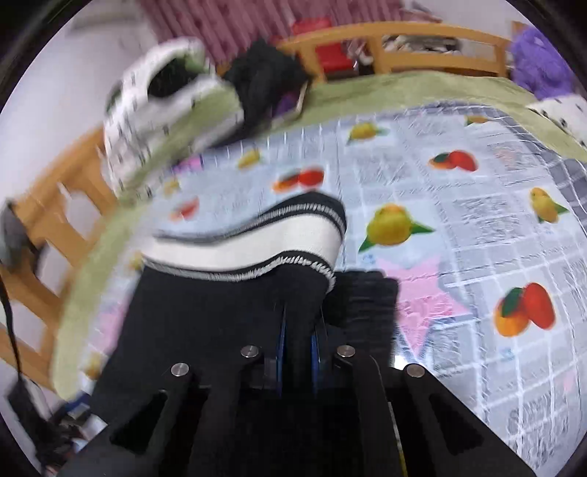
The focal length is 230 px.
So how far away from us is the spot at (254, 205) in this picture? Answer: From where the picture was taken, the spot at (254, 205) is about 335 millimeters away.
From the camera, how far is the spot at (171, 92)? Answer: The estimated depth of the spot at (171, 92) from the camera is 436 millimeters.
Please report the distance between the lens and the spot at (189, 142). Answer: The spot at (189, 142) appears at a camera distance of 524 millimeters.
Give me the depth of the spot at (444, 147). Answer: Measured from the camera, the spot at (444, 147) is 280 millimeters away.
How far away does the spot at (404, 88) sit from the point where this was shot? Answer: The scene depth at the spot at (404, 88) is 518 millimeters.
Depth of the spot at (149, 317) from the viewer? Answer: Looking through the camera, the spot at (149, 317) is about 228 millimeters away.
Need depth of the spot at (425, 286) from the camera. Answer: Seen from the camera, the spot at (425, 286) lies at a depth of 180 millimeters.
